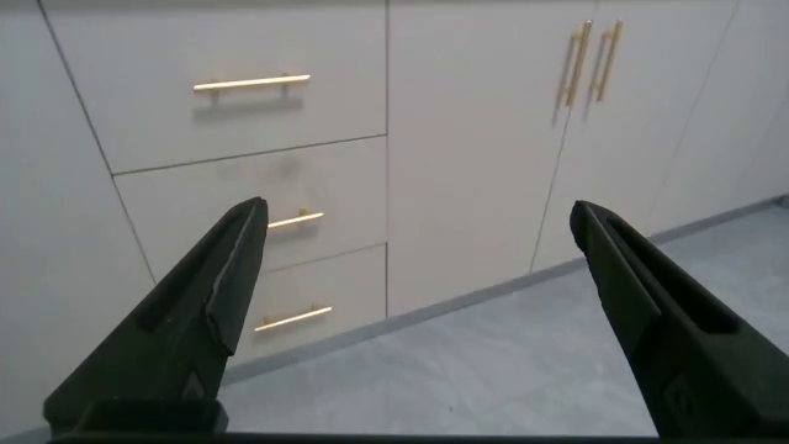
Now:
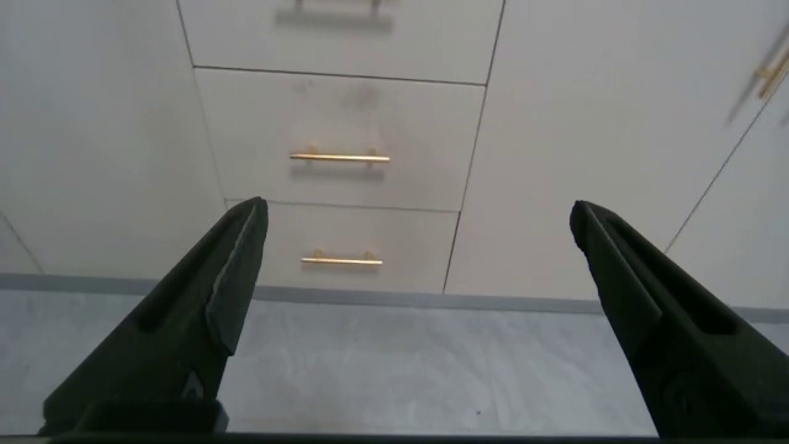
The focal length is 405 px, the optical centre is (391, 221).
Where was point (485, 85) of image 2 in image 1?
[385, 135]
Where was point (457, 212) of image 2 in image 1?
[384, 244]
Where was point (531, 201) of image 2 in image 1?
[439, 218]
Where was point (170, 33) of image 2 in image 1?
[84, 148]
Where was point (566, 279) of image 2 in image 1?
[478, 273]
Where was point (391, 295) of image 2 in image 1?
[340, 337]
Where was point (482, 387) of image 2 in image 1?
[445, 387]
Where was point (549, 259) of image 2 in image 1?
[462, 261]
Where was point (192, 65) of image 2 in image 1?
[111, 174]
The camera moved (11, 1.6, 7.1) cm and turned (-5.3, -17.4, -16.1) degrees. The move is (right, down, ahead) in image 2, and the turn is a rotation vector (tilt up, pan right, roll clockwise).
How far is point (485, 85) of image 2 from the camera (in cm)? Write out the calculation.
In image 1: (385, 135)
Lens distortion: small
With the camera's turn undone = (385, 135) rotated by (5.3, 17.4, 16.1) degrees = (543, 109)
Parallax in x = 543 - 485 = 58 px
Pixels from centre = 543 - 391 = 152 px
Depth = (focal length × move right - pixels from centre × move ahead) / parallax = (405 × 11 - 152 × 7.1) / 58 = (4455 - 1079.2) / 58 = 3375.8 / 58 = 58.2 cm
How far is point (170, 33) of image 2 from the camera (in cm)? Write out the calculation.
In image 1: (84, 148)
Lens distortion: small
With the camera's turn undone = (84, 148) rotated by (5.3, 17.4, 16.1) degrees = (270, 66)
Parallax in x = 270 - 170 = 100 px
Pixels from centre = 270 - 391 = -121 px
Depth = (focal length × move right - pixels from centre × move ahead) / parallax = (405 × 11 - (-121) × 7.1) / 100 = (4455 - (-859.1)) / 100 = 5314.1 / 100 = 53.1 cm
